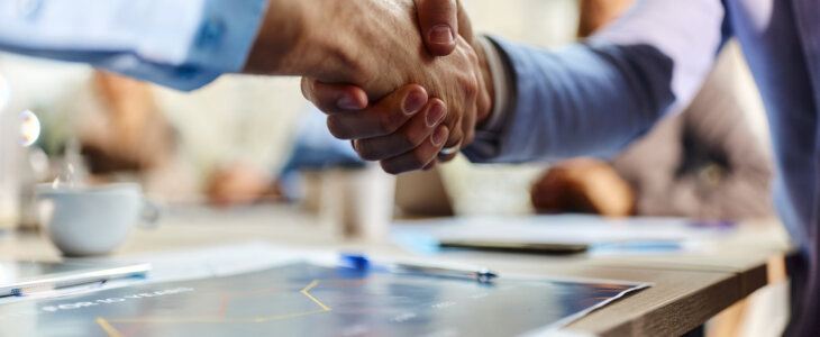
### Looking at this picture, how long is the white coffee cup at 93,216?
About 0.105 m.

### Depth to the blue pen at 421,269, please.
About 0.698 m.

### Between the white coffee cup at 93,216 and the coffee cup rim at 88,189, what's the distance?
About 0.041 m.

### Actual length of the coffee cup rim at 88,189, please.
About 0.092 m.

